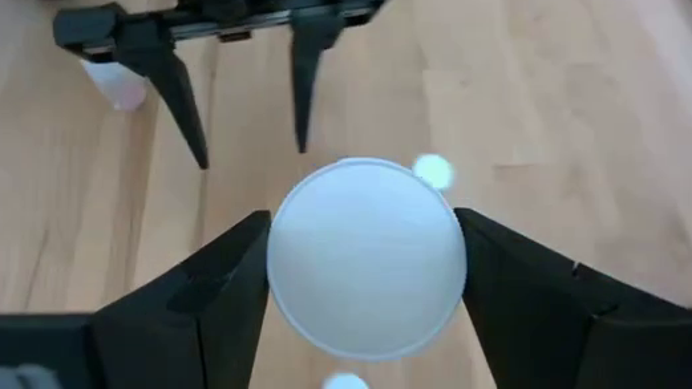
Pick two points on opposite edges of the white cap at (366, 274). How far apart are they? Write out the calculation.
True size ~ 4.4 cm
Edge pixels: (366, 158), (366, 359)
Size in pixels = 359 - 158 = 201 px
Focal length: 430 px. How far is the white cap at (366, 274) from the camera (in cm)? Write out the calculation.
Depth = focal length * true size / size in pixels = 430 * 4.4 / 201 = 9.4 cm
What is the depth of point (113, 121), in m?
0.362
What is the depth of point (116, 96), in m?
0.343
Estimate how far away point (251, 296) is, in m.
0.085
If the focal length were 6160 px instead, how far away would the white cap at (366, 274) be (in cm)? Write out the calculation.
Depth = focal length * true size / size in pixels = 6160 * 4.4 / 201 = 134.8 cm
